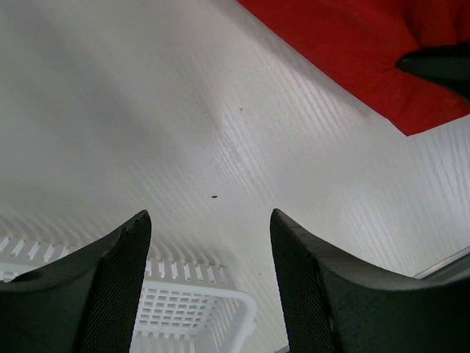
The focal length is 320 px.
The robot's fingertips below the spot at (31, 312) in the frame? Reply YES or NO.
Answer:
NO
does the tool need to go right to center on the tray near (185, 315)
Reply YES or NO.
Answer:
NO
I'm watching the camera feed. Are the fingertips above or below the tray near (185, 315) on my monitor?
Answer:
above
